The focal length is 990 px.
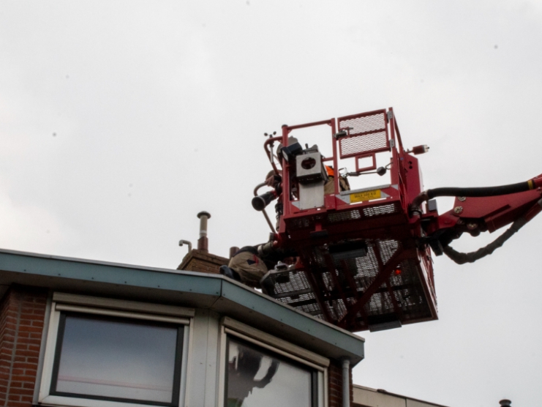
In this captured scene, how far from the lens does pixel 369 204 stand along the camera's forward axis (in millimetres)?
14394

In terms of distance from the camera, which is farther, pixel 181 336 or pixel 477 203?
pixel 477 203

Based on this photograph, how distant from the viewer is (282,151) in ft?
49.5

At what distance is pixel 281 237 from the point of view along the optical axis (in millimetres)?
15105

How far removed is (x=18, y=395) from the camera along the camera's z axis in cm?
1075

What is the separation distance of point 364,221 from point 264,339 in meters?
3.18

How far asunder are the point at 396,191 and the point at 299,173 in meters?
1.49

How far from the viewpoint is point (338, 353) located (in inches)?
506

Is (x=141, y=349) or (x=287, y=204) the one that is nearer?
(x=141, y=349)

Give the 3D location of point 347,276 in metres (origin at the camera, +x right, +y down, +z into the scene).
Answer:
(1.22, 1.16, 15.74)

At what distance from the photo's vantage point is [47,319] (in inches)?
449

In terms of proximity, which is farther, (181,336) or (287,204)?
(287,204)

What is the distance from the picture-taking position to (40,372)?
1095 cm

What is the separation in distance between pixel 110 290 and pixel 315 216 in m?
4.04

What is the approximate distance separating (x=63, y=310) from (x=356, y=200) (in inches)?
193

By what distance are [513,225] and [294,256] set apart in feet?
11.3

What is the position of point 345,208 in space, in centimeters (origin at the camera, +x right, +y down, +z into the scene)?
(109, 7, 1447)

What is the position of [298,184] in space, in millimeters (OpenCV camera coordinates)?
(411, -294, 15043)

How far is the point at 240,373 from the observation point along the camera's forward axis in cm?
1185

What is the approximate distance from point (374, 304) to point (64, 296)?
21.1ft

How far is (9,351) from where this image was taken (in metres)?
11.1
